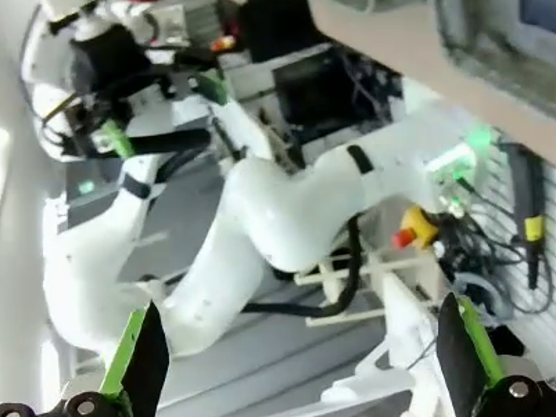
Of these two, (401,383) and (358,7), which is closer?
(358,7)

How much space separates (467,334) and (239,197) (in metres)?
0.68

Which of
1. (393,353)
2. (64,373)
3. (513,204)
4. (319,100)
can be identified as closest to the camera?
(513,204)

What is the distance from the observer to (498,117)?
496mm

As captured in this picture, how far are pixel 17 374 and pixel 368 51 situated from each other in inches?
109.40

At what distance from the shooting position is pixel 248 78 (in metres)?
2.79

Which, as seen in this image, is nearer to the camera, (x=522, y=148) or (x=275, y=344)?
(x=522, y=148)

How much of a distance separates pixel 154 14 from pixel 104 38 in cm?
162.9

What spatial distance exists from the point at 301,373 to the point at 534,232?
3242 millimetres

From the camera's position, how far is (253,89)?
9.260ft

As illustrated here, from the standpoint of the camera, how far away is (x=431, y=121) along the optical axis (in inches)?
31.99

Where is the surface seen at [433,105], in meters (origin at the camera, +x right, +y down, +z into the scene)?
(0.267, -0.173, 0.834)

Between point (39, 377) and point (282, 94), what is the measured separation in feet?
7.46

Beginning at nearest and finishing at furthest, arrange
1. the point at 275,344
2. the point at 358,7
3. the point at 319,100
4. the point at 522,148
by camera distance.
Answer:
the point at 358,7 < the point at 522,148 < the point at 319,100 < the point at 275,344

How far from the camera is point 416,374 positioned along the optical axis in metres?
1.06

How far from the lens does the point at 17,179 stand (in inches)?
153.46

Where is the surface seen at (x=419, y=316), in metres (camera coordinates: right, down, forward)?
(0.296, 0.227, 1.025)

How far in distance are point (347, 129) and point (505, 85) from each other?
2.53 meters

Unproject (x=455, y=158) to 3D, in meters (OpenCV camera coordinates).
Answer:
(0.290, -0.079, 0.797)

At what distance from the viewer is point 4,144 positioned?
3852 millimetres

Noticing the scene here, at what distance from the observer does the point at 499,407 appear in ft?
0.29

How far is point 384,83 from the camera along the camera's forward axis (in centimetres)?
252.9

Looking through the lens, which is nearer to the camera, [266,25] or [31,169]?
[266,25]
